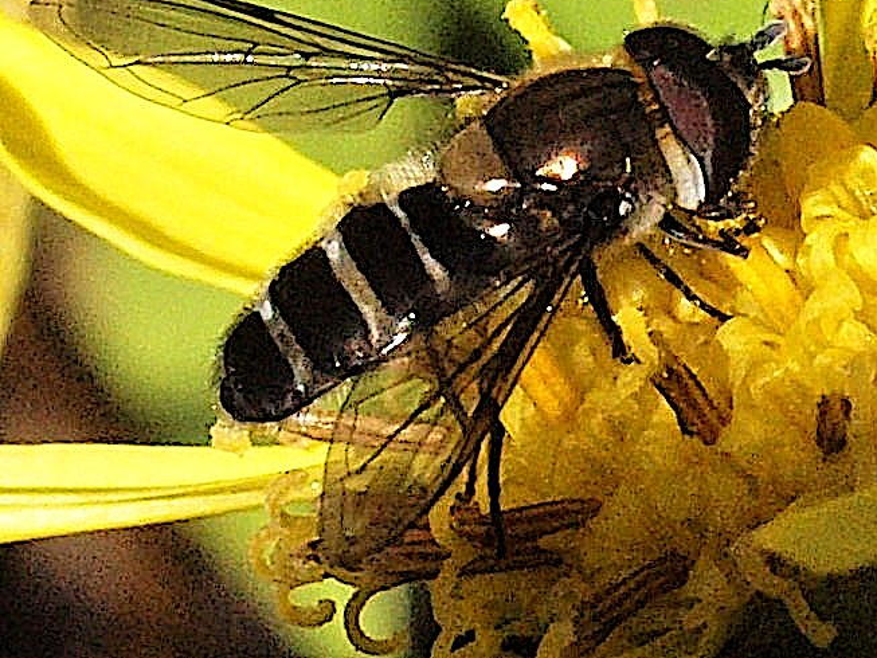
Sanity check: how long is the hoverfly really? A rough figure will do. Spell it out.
One centimetre
